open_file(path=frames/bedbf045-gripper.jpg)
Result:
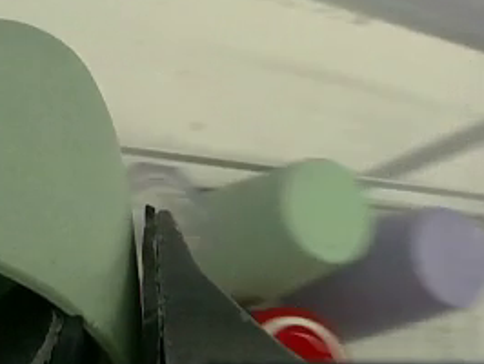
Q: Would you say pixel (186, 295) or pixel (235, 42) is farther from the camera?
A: Pixel (235, 42) is the farther one.
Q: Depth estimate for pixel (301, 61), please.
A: Pixel (301, 61) sits about 26.1 in away.
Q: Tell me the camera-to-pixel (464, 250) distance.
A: 17.6 in from the camera.
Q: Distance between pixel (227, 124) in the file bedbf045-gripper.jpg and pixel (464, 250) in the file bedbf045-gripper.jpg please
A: Close to 9.0 in.
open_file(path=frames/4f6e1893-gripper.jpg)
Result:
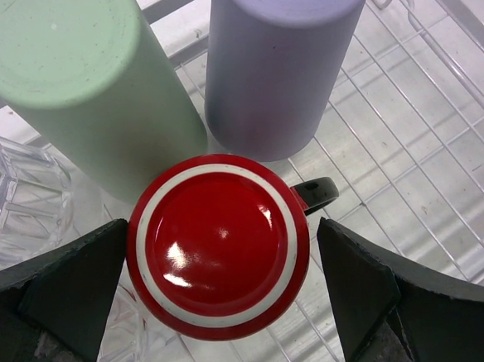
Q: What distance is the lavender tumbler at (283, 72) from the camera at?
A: Maybe 5.5 in.
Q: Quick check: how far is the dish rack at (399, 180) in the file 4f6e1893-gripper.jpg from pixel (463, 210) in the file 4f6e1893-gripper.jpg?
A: approx 2.4 in
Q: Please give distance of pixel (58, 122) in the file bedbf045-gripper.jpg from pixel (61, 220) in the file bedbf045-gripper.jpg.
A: Estimated: 1.4 in.
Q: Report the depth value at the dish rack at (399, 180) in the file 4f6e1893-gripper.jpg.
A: Its depth is about 11.0 in.
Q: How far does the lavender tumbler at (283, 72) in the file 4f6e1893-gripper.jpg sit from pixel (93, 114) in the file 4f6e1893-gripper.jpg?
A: Looks like 3.1 in.
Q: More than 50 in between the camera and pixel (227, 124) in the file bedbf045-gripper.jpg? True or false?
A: false
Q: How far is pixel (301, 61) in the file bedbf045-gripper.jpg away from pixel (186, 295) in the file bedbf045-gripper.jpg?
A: Roughly 22.9 in.
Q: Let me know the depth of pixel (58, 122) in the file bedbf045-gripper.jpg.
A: I'd estimate 5.6 in.
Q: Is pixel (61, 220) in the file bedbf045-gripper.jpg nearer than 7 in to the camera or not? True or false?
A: true
